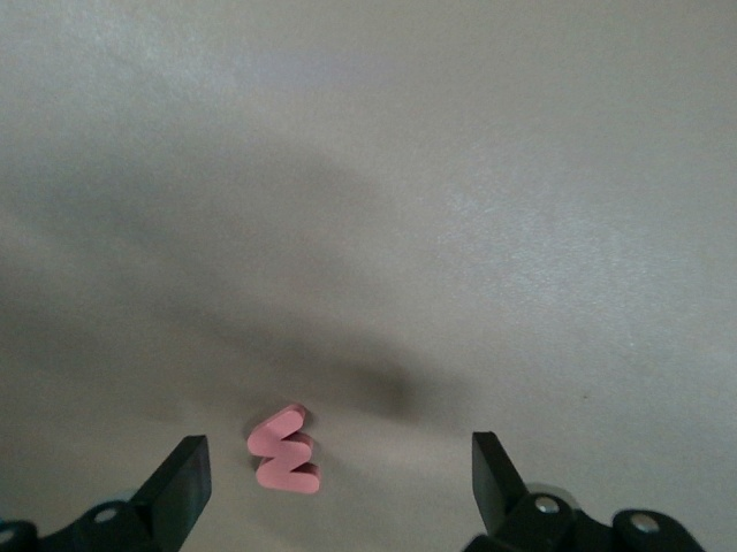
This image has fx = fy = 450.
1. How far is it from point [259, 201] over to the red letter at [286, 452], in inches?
Around 4.0 inches, point to point.
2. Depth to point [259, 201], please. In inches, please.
About 6.8 inches.
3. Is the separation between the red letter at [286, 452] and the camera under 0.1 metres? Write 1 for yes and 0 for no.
0
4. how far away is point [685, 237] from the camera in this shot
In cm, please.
Depth: 17.6 centimetres.
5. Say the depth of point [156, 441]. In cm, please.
Estimated at 18.3 centimetres.
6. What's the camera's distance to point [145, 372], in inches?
It's 7.1 inches away.
